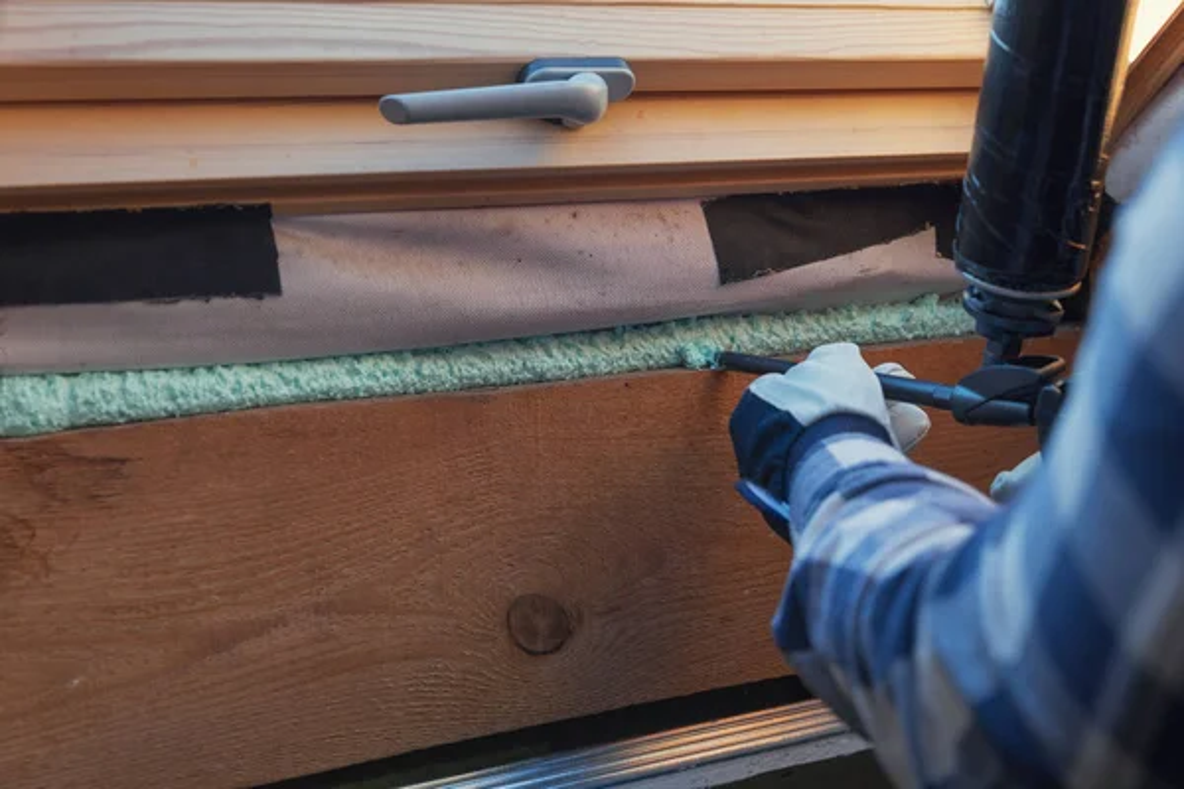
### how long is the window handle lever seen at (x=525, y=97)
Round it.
14 centimetres

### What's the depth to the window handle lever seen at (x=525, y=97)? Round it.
94 centimetres

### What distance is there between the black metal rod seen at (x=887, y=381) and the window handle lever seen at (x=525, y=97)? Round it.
26 centimetres

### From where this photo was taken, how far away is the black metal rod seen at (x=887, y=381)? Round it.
100 centimetres

